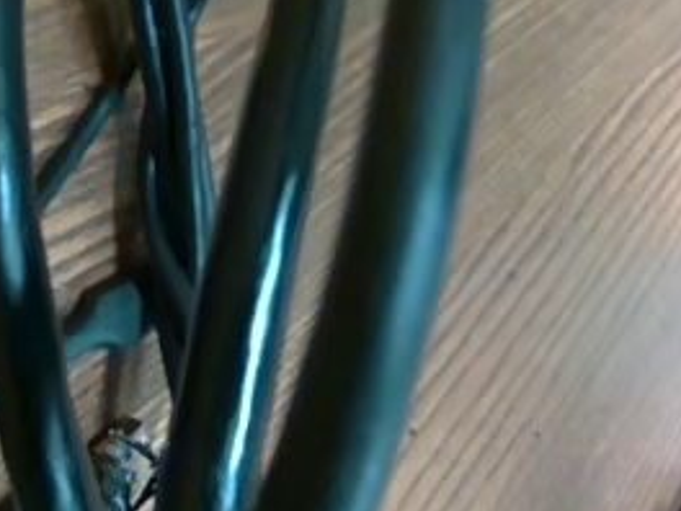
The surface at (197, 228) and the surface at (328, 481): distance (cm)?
About 11.0 cm

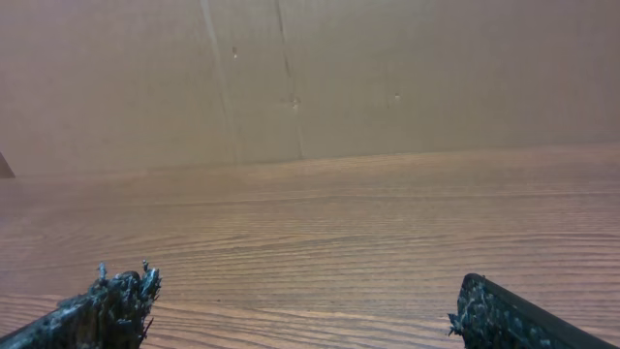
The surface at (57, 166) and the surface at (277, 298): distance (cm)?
About 79.6 cm

